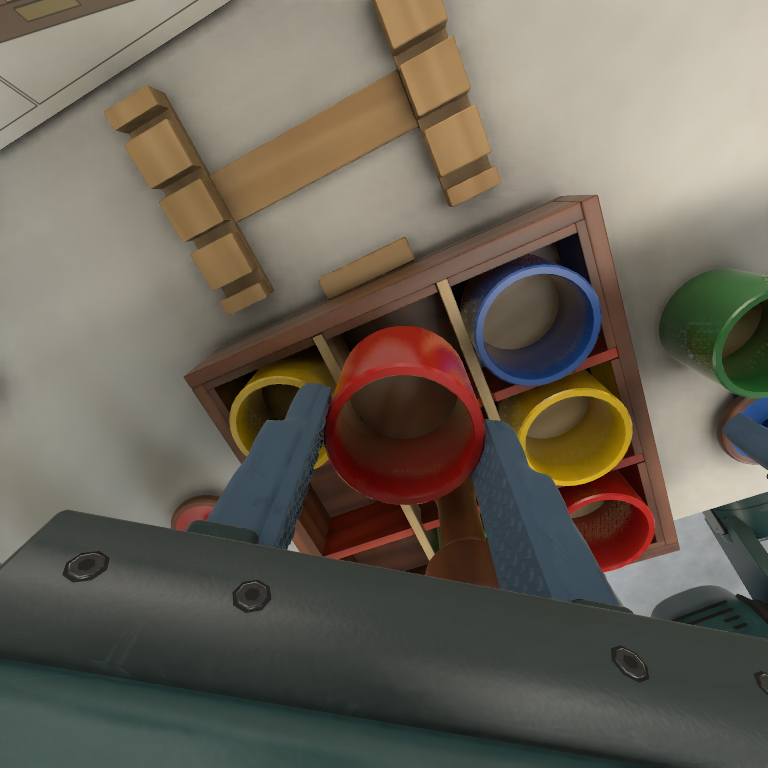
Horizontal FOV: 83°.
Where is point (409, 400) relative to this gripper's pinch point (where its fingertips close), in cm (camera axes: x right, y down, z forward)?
(0.4, -0.8, 2.7)

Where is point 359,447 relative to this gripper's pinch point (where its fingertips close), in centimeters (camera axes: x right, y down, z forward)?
(-1.6, 0.9, 1.3)

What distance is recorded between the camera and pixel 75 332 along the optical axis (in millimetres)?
245

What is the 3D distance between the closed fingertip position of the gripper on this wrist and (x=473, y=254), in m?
0.082

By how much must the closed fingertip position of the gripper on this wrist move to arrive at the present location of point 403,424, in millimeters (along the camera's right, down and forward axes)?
(2, 2, 31)

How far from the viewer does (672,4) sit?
0.593 feet

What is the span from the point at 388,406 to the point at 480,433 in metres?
0.051

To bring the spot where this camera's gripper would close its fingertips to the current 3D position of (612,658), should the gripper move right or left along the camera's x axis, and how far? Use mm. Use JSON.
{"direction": "right", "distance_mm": 24}

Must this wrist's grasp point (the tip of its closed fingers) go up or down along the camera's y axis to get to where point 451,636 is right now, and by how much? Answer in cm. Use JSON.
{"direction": "down", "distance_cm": 1.7}

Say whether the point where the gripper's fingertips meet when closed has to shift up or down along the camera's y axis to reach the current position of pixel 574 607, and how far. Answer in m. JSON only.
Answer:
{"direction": "down", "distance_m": 0.018}

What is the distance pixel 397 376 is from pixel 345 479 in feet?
0.160

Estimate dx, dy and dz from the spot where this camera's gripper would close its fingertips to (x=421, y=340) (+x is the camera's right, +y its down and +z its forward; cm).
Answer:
(0.7, -3.1, 0.3)

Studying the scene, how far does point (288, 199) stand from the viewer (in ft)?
0.705

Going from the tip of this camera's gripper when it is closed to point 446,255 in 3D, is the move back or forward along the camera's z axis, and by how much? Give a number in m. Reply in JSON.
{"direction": "forward", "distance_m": 0.044}

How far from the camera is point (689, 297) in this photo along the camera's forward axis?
0.214 m

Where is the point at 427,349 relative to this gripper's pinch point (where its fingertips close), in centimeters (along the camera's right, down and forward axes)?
(0.8, -2.7, -0.5)

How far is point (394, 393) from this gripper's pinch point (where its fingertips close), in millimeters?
28

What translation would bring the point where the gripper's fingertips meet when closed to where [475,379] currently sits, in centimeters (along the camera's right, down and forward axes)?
(3.7, -1.7, 5.3)

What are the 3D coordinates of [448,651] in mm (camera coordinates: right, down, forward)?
(8, 33, 53)

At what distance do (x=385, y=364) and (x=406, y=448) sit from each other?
5.8 centimetres
